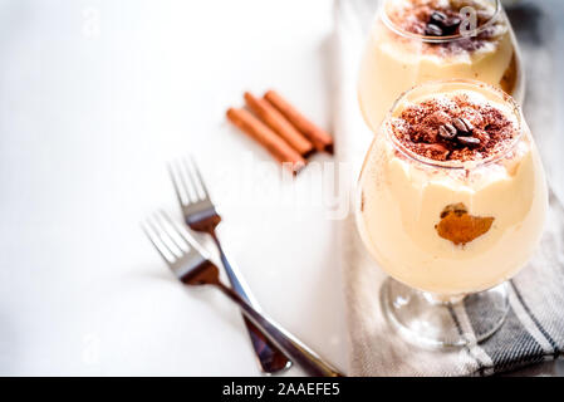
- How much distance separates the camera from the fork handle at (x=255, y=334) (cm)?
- About 55.2 cm.
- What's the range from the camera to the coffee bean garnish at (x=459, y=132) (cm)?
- Depth: 48.2 cm.
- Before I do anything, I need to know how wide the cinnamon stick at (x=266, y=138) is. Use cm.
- Probably around 1.0 cm.
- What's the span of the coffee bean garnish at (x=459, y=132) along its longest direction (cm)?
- Approximately 1.9 cm.
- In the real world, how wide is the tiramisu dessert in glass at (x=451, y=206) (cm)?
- About 8.7 cm.
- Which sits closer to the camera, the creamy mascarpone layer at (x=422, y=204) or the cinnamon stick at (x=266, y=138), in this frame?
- The creamy mascarpone layer is nearer.
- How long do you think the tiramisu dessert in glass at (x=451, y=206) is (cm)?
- I'd guess 12.4 cm.
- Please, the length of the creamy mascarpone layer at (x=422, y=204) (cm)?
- Roughly 8.7 cm.
